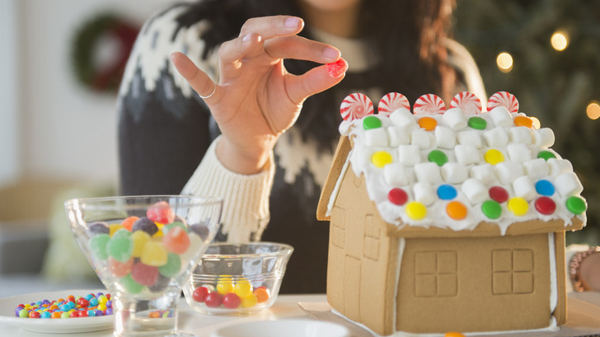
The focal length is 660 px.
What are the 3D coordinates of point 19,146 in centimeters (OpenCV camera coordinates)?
(-149, -12, 349)

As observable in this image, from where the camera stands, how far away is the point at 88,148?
360 centimetres

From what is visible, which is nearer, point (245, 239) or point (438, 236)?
point (438, 236)

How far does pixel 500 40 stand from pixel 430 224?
1.76 meters

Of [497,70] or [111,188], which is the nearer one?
[497,70]

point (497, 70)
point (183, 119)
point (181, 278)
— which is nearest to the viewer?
point (181, 278)

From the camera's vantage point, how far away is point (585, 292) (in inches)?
33.6

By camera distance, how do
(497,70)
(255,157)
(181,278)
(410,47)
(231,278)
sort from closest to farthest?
(181,278)
(231,278)
(255,157)
(410,47)
(497,70)

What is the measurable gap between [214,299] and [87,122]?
308 cm

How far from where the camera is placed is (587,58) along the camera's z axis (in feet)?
7.08

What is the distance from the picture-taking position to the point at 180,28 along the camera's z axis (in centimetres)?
123

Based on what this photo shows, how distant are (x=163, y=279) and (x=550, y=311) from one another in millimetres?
373

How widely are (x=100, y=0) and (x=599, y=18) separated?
2.49 metres

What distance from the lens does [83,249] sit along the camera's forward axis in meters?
0.60

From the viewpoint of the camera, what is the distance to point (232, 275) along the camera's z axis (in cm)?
74

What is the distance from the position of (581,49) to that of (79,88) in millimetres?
2524

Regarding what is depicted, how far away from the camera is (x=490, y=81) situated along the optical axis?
2.16 meters

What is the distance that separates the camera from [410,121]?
65 centimetres

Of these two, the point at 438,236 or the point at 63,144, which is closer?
the point at 438,236

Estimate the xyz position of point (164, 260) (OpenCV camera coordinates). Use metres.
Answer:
(-0.12, 0.08, 0.56)

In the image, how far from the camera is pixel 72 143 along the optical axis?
3581mm

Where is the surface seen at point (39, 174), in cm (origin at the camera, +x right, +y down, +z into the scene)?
(-141, 3, 357)

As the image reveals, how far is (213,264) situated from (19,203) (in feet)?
9.87
